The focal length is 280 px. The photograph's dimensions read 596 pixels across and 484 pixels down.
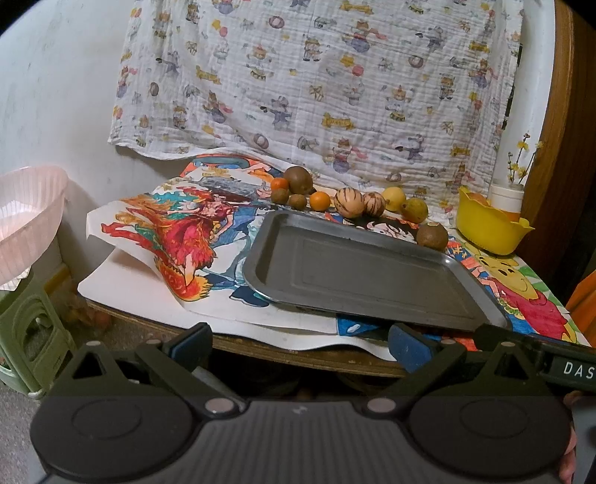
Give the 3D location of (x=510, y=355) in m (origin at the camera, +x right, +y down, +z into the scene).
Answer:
(0.069, 0.032, 0.067)

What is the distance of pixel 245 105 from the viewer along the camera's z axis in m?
0.527

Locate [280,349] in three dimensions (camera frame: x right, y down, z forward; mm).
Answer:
(-15, 68, 199)

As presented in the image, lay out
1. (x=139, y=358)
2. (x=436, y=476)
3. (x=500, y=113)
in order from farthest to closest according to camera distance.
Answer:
1. (x=500, y=113)
2. (x=139, y=358)
3. (x=436, y=476)

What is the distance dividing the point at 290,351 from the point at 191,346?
10.7cm

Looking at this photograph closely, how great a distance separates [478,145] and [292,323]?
658 mm

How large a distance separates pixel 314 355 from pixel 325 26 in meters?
0.615

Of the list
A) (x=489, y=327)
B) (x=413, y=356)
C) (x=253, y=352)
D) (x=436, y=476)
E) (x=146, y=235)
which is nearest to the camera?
(x=436, y=476)

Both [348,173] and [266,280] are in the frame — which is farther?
[348,173]

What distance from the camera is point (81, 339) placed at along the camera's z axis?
0.771m

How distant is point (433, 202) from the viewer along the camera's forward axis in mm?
635

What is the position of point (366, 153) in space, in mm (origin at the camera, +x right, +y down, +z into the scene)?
(145, -233, 570)

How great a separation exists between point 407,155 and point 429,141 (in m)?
0.066

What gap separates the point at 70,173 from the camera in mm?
622

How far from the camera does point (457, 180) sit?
1.963 feet

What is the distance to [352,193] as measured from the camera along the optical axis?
17.66 inches

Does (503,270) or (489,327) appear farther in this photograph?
(503,270)

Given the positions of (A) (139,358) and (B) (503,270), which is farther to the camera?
(B) (503,270)

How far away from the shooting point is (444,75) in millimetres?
464

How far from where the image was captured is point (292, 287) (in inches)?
10.05

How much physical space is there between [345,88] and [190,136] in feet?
1.195

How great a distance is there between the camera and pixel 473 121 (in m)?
0.515

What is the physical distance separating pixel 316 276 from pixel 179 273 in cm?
13.6
